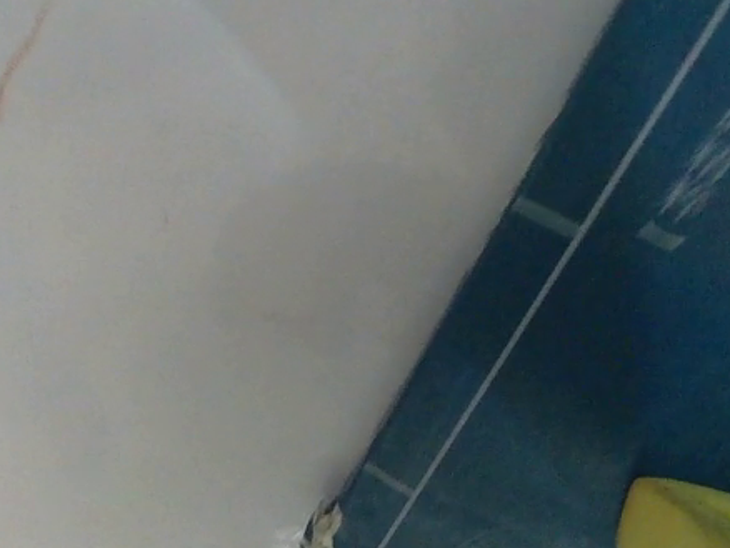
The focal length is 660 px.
(1) In a top-bottom mirrored copy of this photo, which side shows the dark blue notebook at (589, 378), right or left?
Solution: Right.
(2) After mirroring the image left-to-right, which would appear higher, the dark blue notebook at (589, 378) or the dark blue book at (622, 295)?
Solution: The dark blue book.
